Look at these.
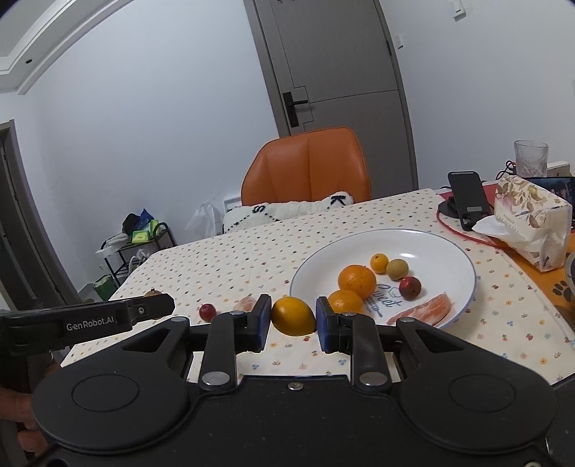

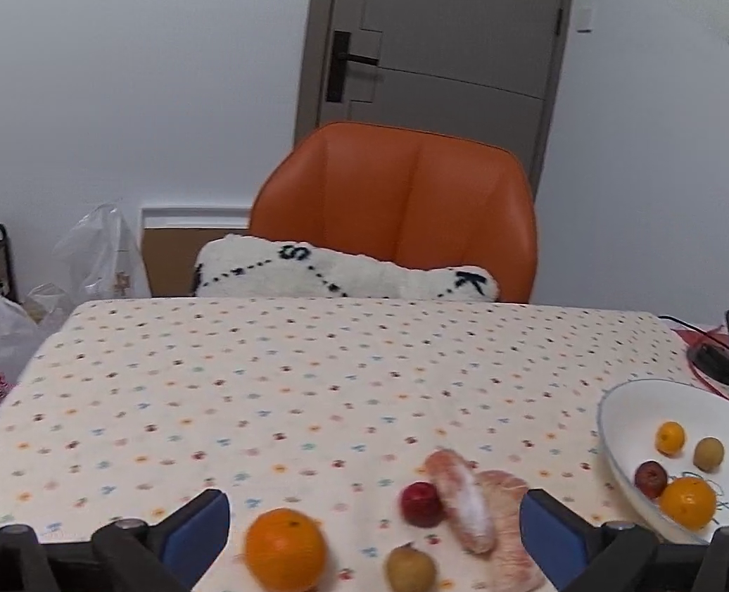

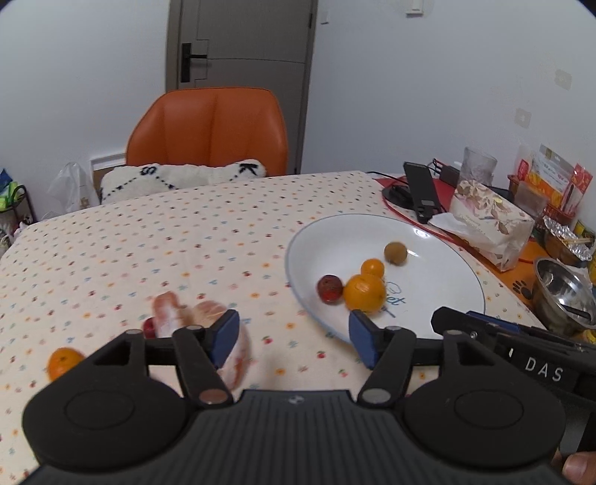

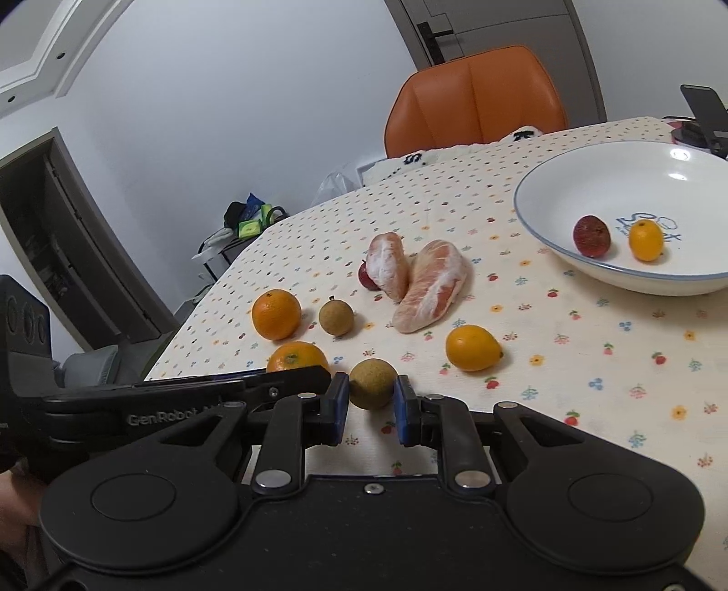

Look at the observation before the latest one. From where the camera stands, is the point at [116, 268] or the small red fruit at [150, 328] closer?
The small red fruit at [150, 328].
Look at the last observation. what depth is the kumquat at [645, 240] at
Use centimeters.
Approximately 15.1cm.
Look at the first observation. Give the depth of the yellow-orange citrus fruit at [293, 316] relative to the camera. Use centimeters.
Approximately 12.3cm.
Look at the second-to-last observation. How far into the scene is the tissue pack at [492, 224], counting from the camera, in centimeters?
Approximately 32.6cm.
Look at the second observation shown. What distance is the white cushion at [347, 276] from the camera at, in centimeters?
Approximately 80.0cm.
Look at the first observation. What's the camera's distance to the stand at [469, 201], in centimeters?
Approximately 38.4cm.
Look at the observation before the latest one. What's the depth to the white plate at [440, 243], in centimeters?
Approximately 30.5cm.
